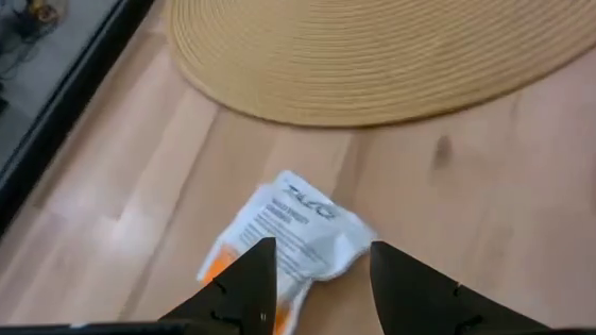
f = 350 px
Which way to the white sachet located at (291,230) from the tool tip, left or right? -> Left
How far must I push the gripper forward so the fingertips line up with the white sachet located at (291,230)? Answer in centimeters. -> 5.4 cm
